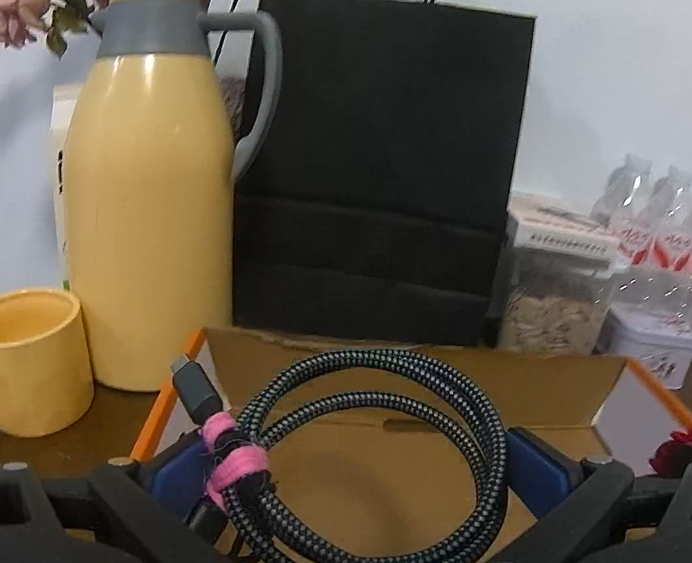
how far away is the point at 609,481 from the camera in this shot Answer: Roughly 8.0 centimeters.
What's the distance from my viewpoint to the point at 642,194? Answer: Roughly 46.7 centimeters.
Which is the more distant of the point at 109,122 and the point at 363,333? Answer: The point at 363,333.
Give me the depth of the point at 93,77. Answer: Roughly 29.2 centimeters.
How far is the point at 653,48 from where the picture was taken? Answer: Roughly 43.4 centimeters.
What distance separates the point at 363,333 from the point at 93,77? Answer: Roughly 32.9 centimeters.
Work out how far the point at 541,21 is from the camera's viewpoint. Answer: Roughly 44.9 centimeters.
